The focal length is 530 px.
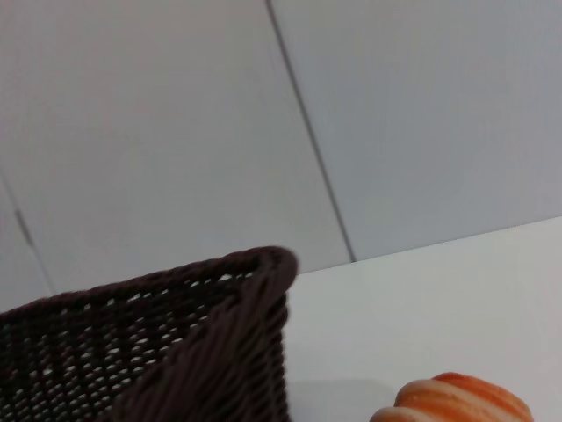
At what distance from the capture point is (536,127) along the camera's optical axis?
0.518m

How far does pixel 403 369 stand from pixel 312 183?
0.809 feet

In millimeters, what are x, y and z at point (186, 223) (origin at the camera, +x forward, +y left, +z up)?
(642, 121, -14)

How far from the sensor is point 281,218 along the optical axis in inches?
24.16

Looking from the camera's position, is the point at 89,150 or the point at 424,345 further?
the point at 89,150

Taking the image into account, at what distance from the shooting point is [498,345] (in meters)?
0.392

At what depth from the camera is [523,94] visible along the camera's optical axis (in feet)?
1.670

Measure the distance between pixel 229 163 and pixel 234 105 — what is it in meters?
0.067

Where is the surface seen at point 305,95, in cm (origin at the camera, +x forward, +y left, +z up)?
(55.6, -1.9, 12.2)

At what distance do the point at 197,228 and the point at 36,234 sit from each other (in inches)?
8.78

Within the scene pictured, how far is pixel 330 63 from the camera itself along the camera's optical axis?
539 mm

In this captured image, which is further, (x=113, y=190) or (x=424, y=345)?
(x=113, y=190)

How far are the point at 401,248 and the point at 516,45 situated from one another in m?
0.235

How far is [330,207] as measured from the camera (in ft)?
1.954

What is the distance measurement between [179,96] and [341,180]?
200 millimetres

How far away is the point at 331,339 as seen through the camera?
18.92 inches

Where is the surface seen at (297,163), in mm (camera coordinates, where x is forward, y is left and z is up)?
(585, -11, 54)

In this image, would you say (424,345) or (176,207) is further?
(176,207)

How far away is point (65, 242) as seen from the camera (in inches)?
27.18

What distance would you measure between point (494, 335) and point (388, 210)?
0.677ft

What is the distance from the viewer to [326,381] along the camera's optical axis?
0.424m
